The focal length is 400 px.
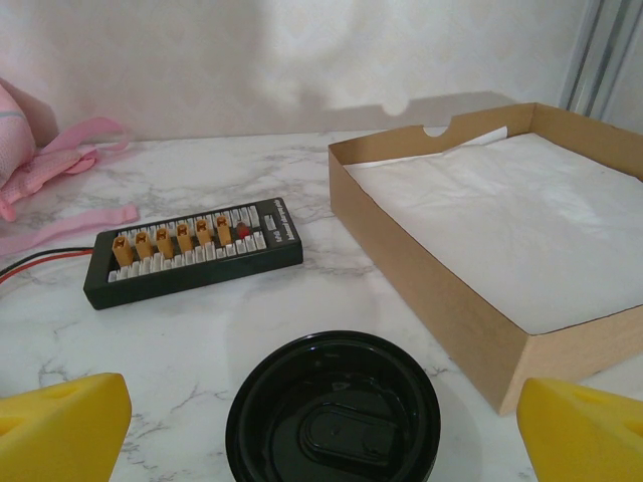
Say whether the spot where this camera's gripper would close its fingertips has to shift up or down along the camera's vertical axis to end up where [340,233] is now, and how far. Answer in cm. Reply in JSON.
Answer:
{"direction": "up", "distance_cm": 4.5}

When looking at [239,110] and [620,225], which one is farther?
[239,110]

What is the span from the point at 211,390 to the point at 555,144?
348 millimetres

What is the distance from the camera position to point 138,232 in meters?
0.291

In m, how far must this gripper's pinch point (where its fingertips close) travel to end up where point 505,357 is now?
0.111

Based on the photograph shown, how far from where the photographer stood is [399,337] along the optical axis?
0.745 ft

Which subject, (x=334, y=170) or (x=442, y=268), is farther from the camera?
(x=334, y=170)

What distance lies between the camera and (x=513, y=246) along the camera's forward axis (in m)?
0.242

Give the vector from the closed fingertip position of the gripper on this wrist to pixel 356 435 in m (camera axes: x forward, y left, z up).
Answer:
(0.078, -0.014, -0.047)

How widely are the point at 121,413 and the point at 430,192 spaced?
25.3cm

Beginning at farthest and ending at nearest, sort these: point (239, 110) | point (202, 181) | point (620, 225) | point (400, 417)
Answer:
1. point (239, 110)
2. point (202, 181)
3. point (620, 225)
4. point (400, 417)

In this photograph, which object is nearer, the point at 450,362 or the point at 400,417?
the point at 400,417

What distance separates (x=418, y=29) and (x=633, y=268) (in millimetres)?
317

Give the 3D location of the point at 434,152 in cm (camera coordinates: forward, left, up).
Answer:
(34.9, -10.0, 8.2)

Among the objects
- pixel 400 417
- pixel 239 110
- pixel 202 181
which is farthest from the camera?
pixel 239 110

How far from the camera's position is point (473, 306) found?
176mm

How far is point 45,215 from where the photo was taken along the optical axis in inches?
14.06

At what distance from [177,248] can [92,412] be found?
0.695ft

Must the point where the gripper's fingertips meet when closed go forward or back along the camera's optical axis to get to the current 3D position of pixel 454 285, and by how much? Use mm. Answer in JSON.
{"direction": "forward", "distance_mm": 90}

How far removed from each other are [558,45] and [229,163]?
376 mm

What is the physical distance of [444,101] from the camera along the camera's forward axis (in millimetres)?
460

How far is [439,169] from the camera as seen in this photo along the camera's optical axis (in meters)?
0.322

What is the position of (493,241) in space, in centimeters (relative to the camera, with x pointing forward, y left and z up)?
(24.6, -10.8, 0.2)

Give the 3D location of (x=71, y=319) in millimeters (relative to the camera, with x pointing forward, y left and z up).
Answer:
(251, 160, -48)

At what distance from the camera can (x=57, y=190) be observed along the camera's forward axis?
1.295ft

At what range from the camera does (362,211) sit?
26.4 cm

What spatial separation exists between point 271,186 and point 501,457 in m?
0.286
